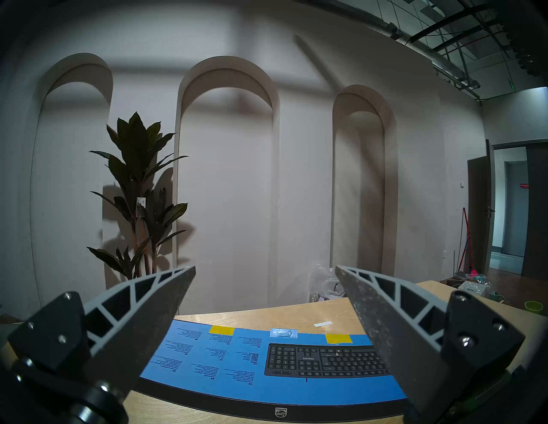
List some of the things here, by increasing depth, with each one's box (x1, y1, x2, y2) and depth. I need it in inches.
- green potted plant: [88, 112, 187, 279]; 43.9 in
- clear plastic bag: [309, 264, 346, 302]; 61.0 in

